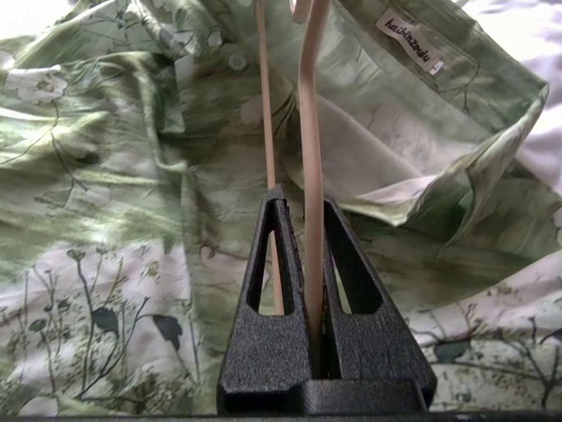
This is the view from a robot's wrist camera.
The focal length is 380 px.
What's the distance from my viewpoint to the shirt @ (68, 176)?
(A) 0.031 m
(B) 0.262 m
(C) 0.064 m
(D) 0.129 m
B
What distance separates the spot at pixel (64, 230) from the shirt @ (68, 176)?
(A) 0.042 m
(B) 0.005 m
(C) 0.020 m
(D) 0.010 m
A
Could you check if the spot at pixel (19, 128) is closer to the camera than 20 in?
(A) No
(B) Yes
B
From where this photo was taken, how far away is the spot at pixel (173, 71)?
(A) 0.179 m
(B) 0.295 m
B
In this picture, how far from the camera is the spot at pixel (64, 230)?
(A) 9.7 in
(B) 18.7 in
A
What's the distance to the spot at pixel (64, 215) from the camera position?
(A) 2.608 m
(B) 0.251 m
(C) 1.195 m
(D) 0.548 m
B
